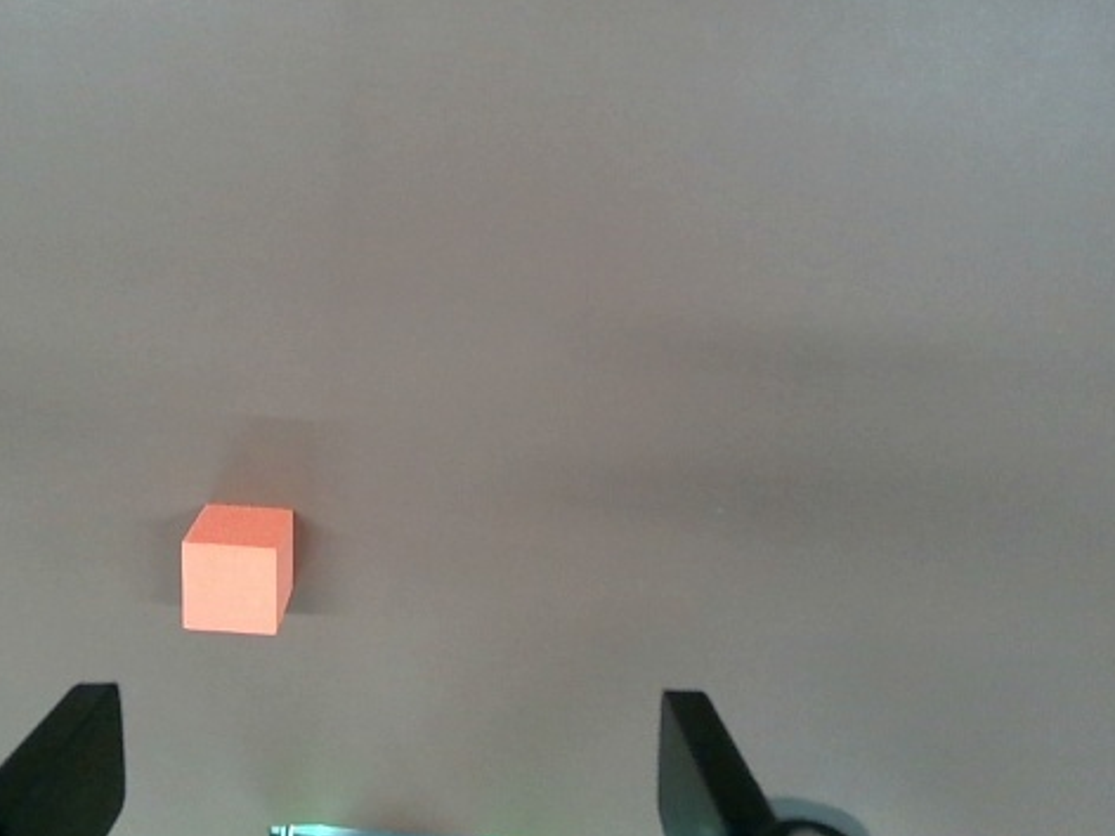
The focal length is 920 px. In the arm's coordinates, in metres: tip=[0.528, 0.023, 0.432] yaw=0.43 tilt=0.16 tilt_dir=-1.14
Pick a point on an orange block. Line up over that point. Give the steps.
Orange block: at (242, 546)
Where the gripper would land: (434, 280)
Error right in the image ~ -0.124 m
Error up in the image ~ -0.161 m
Image right, in the arm's axes = (cos(yaw), sin(yaw)) = (cos(0.43), sin(0.43)) = (0.909, 0.417)
Image up, in the arm's axes = (-sin(yaw), cos(yaw)) = (-0.417, 0.909)
Move = error right * image right + error up * image up = -0.124 * (0.909, 0.417) + (-0.161) * (-0.417, 0.909) = (-0.046, -0.198) m
Goal = tip + move = (0.528, 0.023) + (-0.046, -0.198) = (0.482, -0.175) m
Length of the move = sqrt((-0.046)**2 + (-0.198)**2) = 0.203 m
Lined up to begin with (within 0.02 m)? 0.203 >= 0.02, so no
